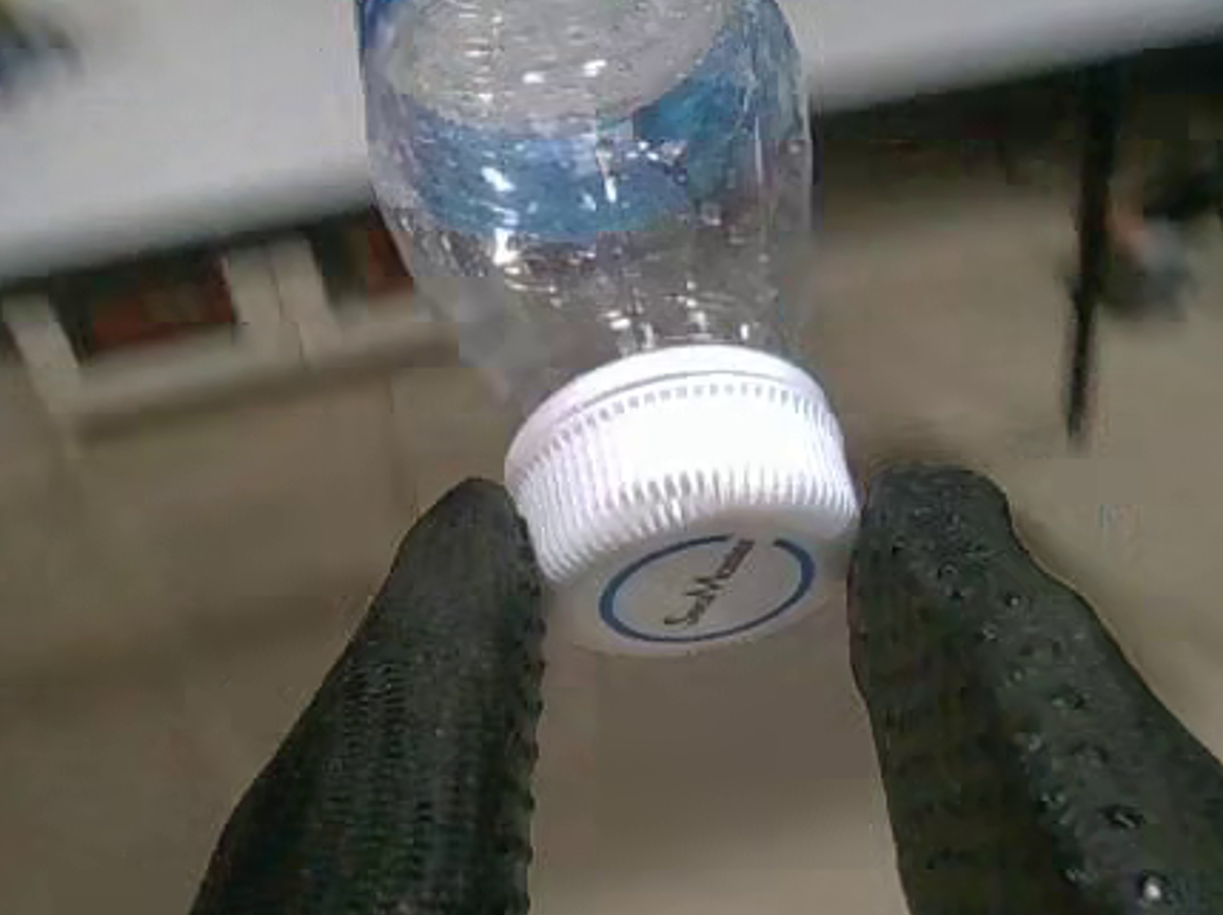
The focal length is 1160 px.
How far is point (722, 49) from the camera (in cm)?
12.4
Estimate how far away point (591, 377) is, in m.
0.102
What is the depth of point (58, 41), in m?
0.624
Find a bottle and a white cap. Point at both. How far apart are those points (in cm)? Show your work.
Bottle: pixel (591, 143), depth ≈ 12.0 cm
White cap: pixel (682, 486), depth ≈ 9.1 cm
Offset in the image plane ≈ 3.6 cm
Depth offset = 12.0 − 9.1 = 2.9 cm
Total distance = √(offset in the image plane² + depth offset²) = √(3.6² + 2.9²) = 4.6 cm
